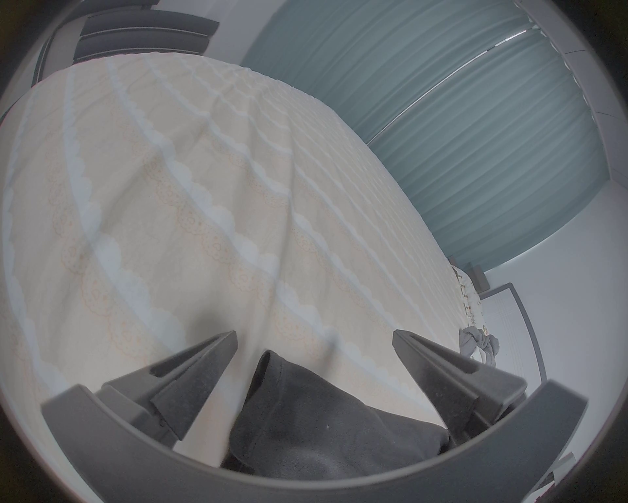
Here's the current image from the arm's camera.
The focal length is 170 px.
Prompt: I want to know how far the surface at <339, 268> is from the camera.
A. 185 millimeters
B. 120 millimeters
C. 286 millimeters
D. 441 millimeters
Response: A.

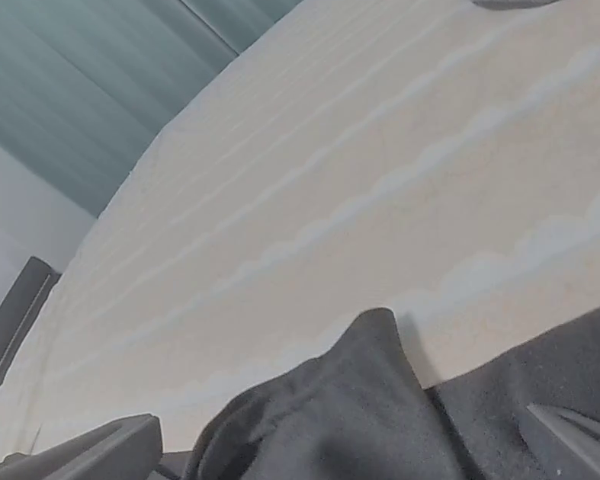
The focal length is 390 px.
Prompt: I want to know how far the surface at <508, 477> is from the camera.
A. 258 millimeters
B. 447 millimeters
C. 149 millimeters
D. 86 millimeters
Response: D.

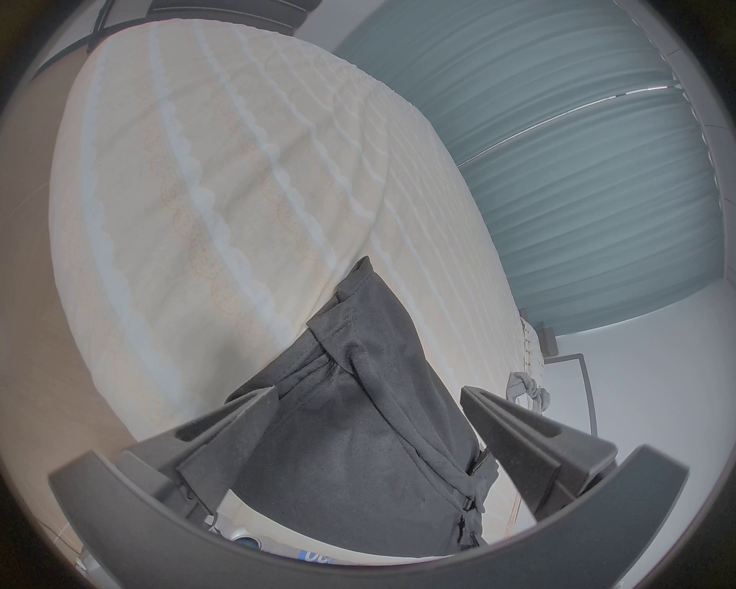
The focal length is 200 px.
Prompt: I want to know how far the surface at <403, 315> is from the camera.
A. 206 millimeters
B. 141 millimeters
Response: A.

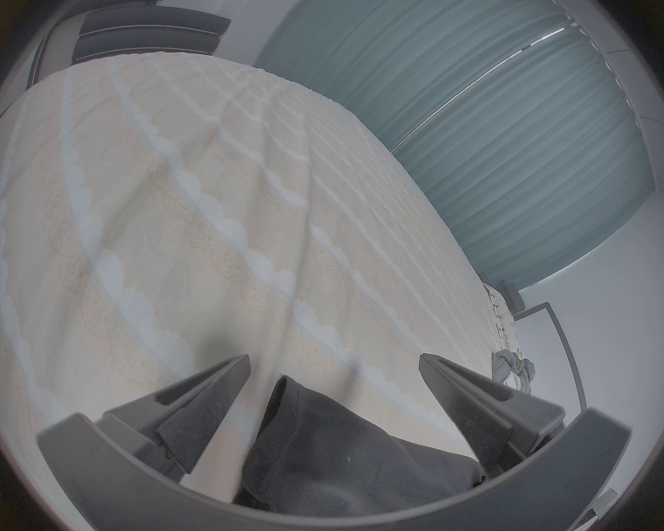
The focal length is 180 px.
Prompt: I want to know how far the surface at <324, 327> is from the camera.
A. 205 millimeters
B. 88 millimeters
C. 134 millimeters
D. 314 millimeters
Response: C.

